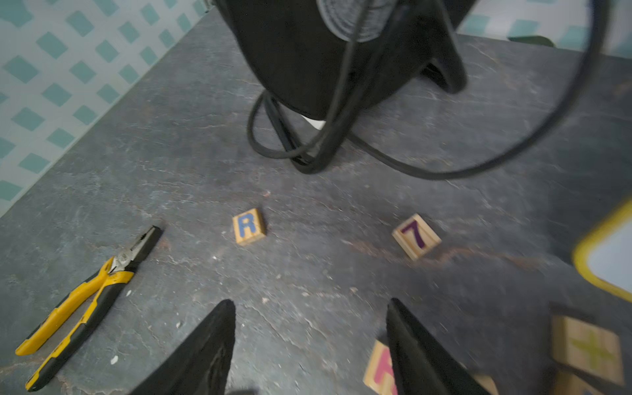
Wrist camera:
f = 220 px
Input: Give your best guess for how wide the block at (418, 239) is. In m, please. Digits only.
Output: 0.033
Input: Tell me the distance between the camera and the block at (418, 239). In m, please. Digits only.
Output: 0.209
